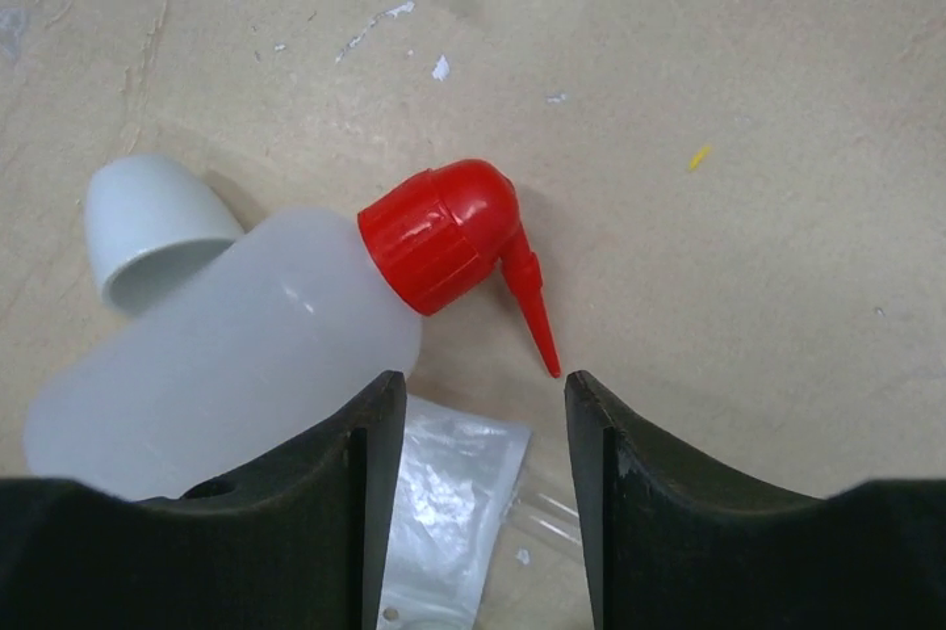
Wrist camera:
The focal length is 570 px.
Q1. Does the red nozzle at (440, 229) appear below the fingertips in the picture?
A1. No.

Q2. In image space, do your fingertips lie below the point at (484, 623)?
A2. No.

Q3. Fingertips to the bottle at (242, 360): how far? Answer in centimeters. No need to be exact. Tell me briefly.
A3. Around 6 centimeters, I'd say.

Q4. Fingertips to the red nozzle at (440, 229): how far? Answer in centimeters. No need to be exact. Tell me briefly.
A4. Around 4 centimeters, I'd say.

